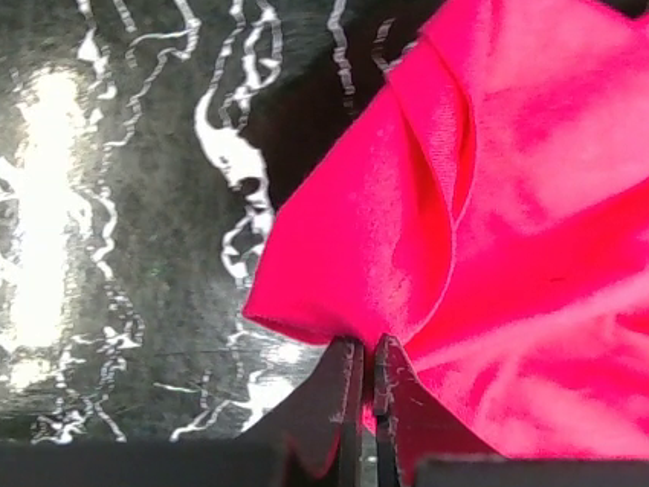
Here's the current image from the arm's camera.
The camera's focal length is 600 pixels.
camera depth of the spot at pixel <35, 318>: 22.1 centimeters
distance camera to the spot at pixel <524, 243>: 21.5 centimeters
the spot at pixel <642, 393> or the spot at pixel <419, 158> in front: the spot at pixel <419, 158>
